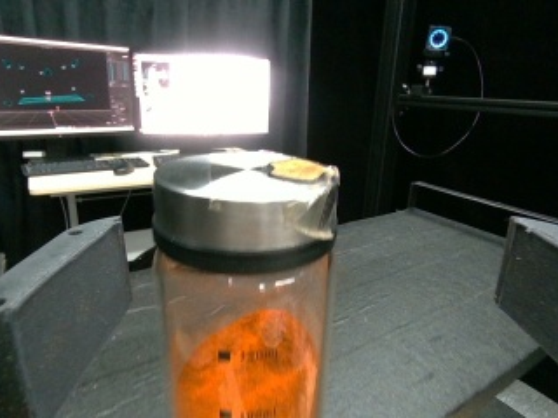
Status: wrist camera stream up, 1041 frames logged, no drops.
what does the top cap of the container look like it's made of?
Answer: shiny metal
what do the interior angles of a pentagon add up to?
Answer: 540 degrees
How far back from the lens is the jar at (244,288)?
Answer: 9 cm
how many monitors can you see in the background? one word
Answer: Two
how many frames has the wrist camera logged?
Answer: The wrist camera has logged 1041 frames.
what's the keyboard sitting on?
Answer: a light-coloured desk
